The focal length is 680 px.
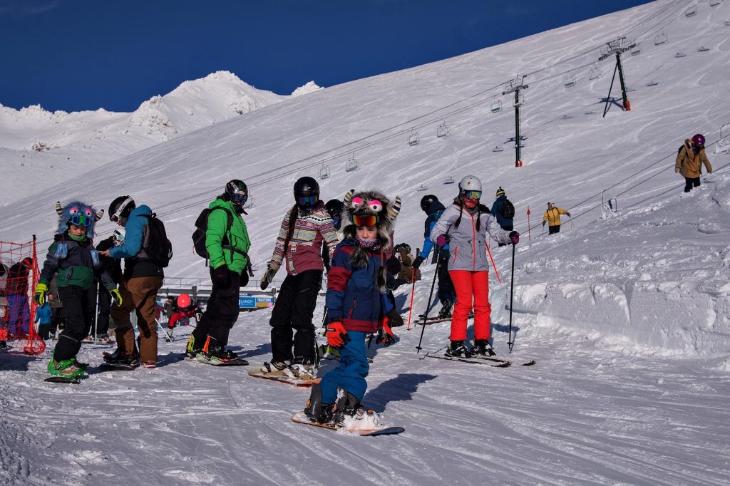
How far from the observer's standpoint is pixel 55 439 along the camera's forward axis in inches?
155

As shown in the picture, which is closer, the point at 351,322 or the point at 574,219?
the point at 351,322

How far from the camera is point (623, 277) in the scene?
29.1 feet

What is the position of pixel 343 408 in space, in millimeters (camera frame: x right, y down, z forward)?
(-149, 1136, 4648)

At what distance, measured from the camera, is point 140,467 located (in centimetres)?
349

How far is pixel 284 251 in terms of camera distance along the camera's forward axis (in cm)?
690

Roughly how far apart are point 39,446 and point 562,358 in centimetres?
598

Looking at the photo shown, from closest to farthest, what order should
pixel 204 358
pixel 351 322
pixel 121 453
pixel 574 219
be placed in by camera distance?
pixel 121 453 → pixel 351 322 → pixel 204 358 → pixel 574 219

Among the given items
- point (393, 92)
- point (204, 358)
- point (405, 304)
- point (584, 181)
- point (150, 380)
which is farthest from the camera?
point (393, 92)

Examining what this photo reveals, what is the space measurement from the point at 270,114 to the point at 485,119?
1021 inches

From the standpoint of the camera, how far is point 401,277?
38.9 feet

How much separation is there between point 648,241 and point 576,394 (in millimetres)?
5222

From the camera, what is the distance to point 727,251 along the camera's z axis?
8.20 metres

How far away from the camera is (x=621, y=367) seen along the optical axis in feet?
23.7

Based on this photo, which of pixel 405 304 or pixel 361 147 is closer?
pixel 405 304

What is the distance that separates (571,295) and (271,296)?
11860 mm

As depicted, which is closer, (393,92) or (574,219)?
(574,219)

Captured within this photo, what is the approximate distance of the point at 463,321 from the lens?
7957 millimetres

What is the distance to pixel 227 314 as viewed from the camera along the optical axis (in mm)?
7418

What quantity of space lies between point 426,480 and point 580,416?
6.78ft

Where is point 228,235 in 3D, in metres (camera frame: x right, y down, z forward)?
(-1.44, -0.08, 7.16)

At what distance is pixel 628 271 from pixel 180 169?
148 feet

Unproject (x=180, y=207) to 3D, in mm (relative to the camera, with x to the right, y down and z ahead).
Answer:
(-10856, -2113, 39812)
